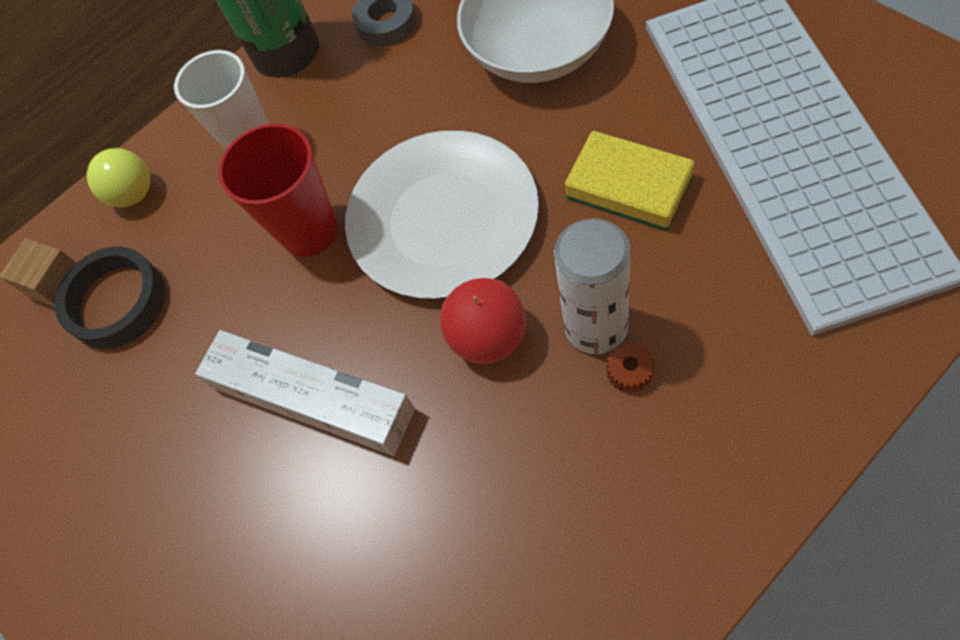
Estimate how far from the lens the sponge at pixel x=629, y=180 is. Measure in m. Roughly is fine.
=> ~0.71 m.
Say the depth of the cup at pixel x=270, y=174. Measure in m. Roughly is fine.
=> ~0.73 m.
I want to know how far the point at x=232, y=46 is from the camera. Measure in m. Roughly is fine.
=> ~1.29 m.
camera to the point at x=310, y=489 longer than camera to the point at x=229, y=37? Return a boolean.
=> False
